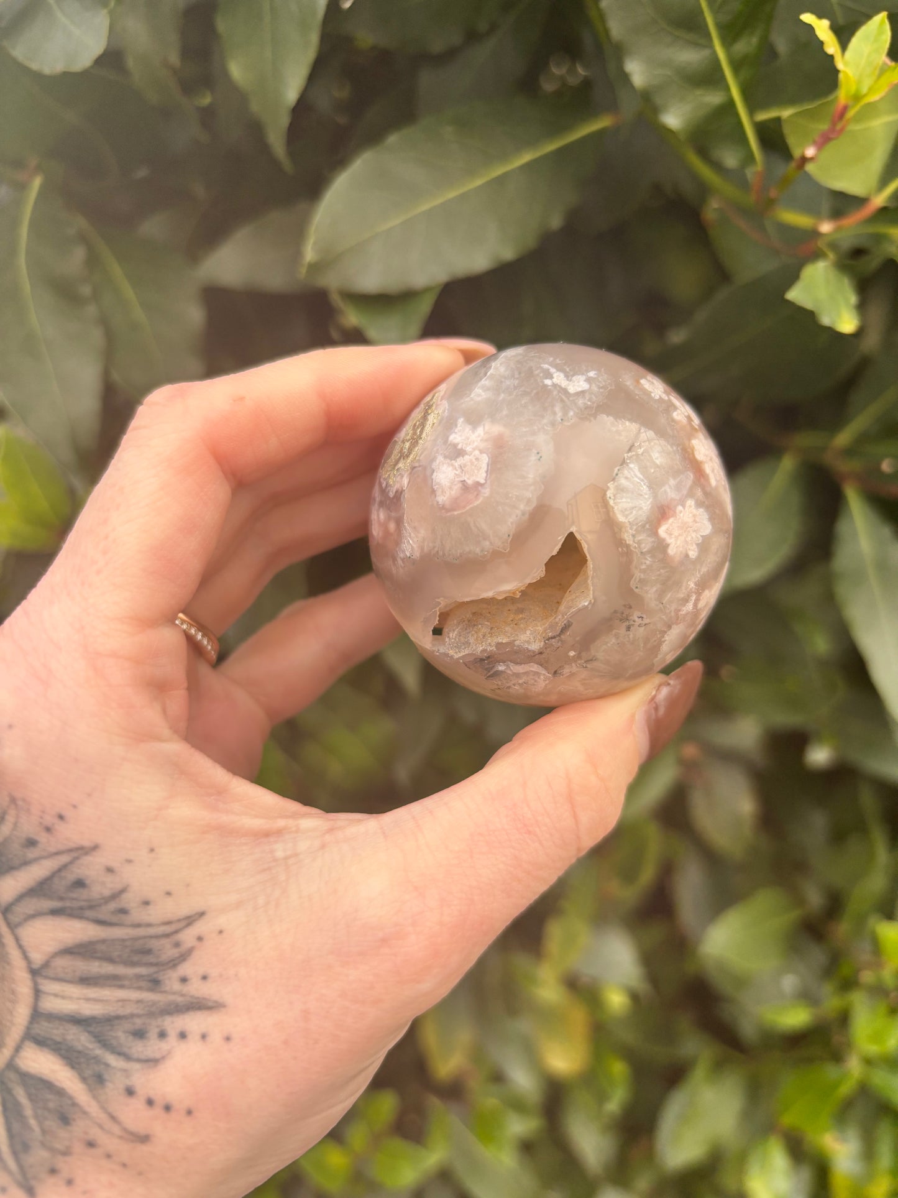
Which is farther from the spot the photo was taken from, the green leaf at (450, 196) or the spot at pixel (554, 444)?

green leaf at (450, 196)

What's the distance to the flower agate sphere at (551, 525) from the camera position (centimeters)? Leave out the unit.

17.2

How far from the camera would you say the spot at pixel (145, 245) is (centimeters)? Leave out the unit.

22.2

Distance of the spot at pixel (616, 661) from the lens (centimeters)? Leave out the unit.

18.3

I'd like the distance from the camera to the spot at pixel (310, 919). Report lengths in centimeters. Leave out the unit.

17.5

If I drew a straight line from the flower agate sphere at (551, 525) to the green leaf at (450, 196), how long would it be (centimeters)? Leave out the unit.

7.7

